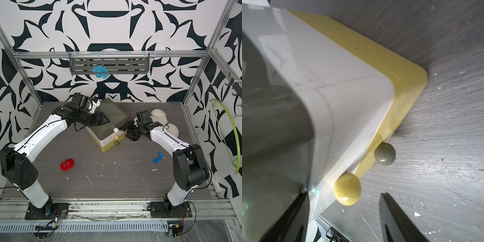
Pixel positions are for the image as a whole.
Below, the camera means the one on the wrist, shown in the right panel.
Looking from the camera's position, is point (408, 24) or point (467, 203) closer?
point (408, 24)

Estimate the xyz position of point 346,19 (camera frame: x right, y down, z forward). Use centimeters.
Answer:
(-2.6, -14.2, 20.2)

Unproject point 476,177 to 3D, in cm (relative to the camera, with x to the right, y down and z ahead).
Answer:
(12.0, 5.7, 16.1)

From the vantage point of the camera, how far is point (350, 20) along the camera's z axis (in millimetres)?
199

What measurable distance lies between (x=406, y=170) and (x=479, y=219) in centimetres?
8.9

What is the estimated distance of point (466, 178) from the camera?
0.551 feet

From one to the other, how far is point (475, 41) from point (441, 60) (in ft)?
0.085

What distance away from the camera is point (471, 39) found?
12.9 cm

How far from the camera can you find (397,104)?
0.122m

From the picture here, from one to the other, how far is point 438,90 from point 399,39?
6.9cm

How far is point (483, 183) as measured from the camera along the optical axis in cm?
15.9

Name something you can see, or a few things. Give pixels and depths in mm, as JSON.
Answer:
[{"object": "yellow knob", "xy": [347, 189], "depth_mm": 132}, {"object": "olive knob", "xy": [385, 154], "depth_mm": 177}]

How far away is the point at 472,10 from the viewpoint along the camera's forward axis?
0.124m

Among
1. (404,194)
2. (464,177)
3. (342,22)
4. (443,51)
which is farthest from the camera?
(404,194)

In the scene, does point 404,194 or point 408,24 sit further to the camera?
point 404,194

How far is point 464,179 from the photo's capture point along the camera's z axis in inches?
6.67

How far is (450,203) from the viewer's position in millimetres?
189

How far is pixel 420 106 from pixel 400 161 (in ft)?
0.293
